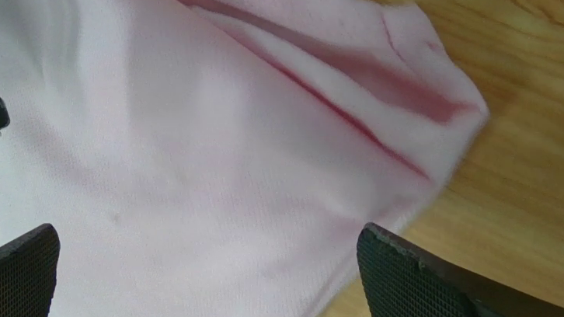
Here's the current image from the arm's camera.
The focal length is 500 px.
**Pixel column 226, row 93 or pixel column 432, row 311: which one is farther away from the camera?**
pixel column 226, row 93

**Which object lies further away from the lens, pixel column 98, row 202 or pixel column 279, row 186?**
pixel column 98, row 202

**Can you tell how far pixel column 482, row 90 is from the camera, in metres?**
0.150 m

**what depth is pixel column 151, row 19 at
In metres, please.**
0.168 m

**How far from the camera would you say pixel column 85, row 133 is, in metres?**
0.202 m

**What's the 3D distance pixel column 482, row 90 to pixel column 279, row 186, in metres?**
0.069 m

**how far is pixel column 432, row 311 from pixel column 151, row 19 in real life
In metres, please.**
0.126 m

